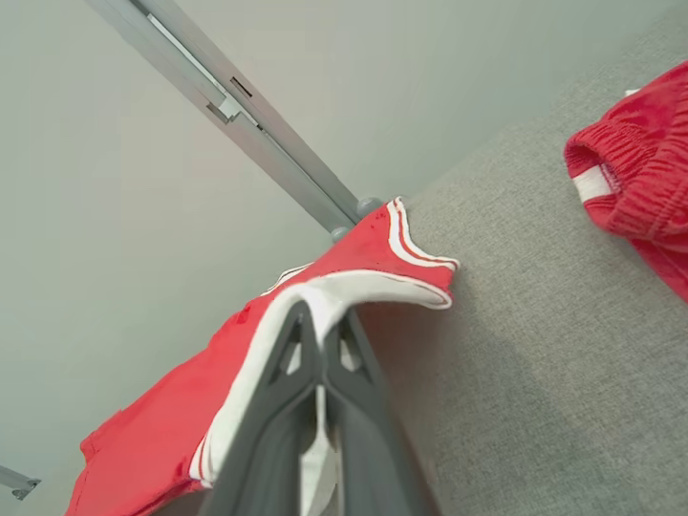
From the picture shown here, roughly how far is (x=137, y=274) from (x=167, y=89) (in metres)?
0.30

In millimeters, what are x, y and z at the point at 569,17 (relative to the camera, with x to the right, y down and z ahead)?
(284, -303, 619)

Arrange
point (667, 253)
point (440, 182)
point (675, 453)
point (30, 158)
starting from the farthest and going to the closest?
point (30, 158)
point (440, 182)
point (667, 253)
point (675, 453)

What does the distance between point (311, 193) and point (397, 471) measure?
65.4 cm

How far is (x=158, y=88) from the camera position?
599 millimetres

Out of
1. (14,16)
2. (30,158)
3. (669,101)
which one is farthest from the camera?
(30,158)

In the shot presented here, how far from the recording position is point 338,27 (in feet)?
1.94

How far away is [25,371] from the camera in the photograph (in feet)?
2.71

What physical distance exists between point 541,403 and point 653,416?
0.04 m

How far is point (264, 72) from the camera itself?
0.61m

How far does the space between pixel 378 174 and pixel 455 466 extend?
54.7 cm

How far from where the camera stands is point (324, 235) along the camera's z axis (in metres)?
0.74

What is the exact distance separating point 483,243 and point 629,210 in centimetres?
11.0

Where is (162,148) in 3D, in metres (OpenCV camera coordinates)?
(-0.252, -0.152, 0.639)

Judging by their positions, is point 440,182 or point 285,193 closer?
point 440,182

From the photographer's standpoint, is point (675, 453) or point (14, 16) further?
point (14, 16)

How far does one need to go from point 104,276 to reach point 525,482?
28.49 inches

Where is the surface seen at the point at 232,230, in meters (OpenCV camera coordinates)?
(-0.172, -0.042, 0.718)

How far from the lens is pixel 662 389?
6.72 inches

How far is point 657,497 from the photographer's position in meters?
0.15

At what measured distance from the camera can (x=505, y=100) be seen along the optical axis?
668mm

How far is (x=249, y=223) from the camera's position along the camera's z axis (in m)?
0.71
